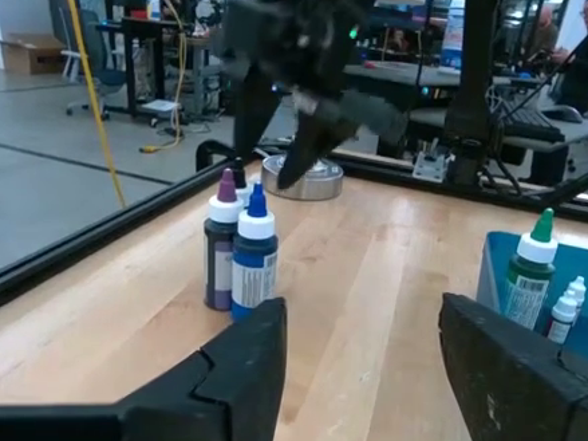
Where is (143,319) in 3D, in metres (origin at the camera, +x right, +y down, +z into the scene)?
(-0.119, 0.079, 0.351)

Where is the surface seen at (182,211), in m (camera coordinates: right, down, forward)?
(-0.137, -0.011, 0.547)

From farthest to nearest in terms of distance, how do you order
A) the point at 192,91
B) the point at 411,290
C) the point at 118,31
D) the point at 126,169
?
the point at 192,91 > the point at 118,31 > the point at 126,169 > the point at 411,290

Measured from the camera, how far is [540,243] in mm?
314

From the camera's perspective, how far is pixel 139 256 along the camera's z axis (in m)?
0.440

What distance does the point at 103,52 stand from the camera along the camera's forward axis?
12.425 feet

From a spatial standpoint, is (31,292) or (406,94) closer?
(31,292)

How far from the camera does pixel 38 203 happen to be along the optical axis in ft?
7.792

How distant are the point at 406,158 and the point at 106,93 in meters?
3.748

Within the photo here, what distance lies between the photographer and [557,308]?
34.5cm

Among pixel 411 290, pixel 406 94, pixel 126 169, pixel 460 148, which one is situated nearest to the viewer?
pixel 411 290

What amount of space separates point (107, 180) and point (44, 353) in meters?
2.642

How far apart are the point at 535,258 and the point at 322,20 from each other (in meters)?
0.233

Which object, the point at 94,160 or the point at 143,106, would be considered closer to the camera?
the point at 94,160

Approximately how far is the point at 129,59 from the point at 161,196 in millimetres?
3574

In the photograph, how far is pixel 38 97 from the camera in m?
4.591

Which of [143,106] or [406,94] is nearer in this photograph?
[406,94]

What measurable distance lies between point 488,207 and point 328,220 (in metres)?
0.280

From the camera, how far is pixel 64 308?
0.356 m

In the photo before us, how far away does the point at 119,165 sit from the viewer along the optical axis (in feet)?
9.887

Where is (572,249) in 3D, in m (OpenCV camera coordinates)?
(0.257, 0.027, 0.382)

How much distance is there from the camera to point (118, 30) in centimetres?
362.3

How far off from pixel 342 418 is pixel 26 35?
248.61 inches
